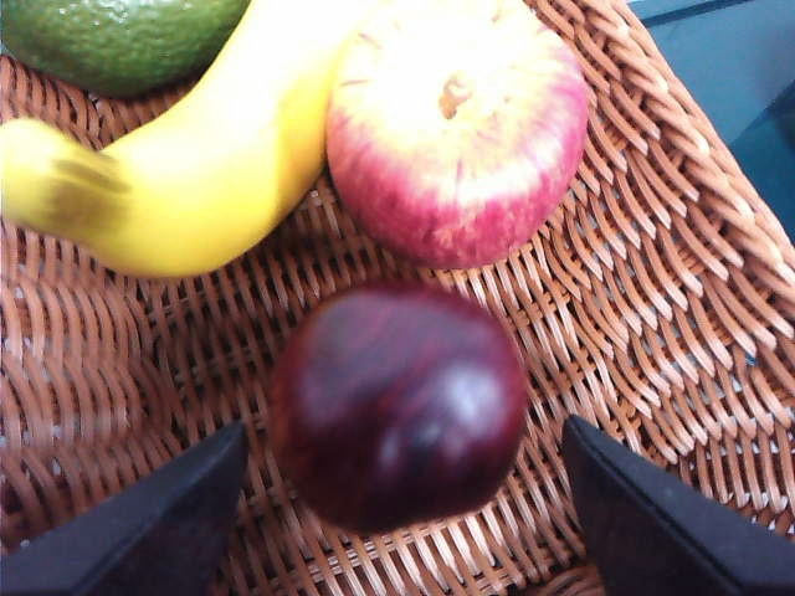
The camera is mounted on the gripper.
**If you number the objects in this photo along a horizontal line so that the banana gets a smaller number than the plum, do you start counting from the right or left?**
Left.

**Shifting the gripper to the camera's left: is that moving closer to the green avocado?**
Yes.

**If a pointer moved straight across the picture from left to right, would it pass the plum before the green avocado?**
No.

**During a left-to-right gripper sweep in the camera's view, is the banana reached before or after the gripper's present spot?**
Before.

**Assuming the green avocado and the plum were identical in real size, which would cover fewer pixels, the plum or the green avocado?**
The green avocado.

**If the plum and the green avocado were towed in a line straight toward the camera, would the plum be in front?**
Yes.

